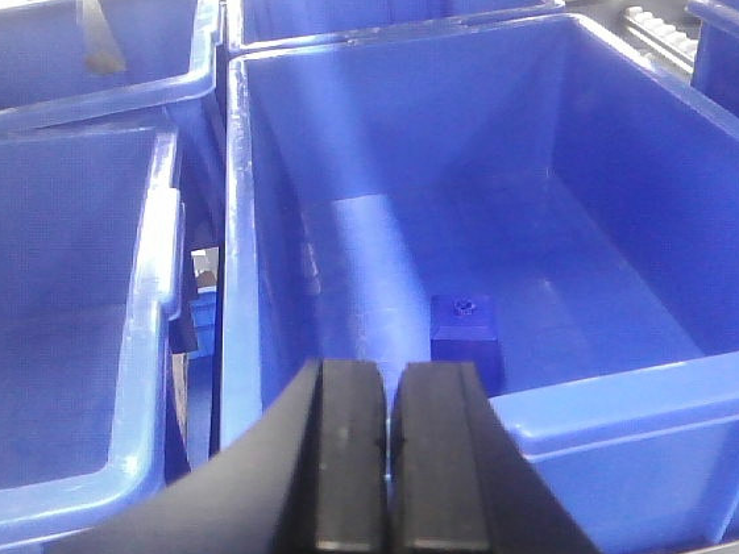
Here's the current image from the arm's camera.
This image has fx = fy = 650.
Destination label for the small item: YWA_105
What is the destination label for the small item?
YWA_105
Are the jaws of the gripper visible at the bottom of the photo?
Yes, they are visible.
From where the camera is, is the surface at (3,363) the more distant one compared to the surface at (441,151)?
No.
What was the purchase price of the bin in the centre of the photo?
The photo cannot show its price.
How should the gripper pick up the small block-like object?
Lower the open jaws around two opposite sides of the object, close them gently, and lift it straight up clear of the surrounding walls.
For the log: distance between the large blue crate at (651,408) and the surface at (499,95)? [millimetres]
463 millimeters.
The surface at (361,20) closer than the large blue crate at (651,408)?
No.
closer one? the surface at (62,423) / the surface at (125,419)
The surface at (125,419).
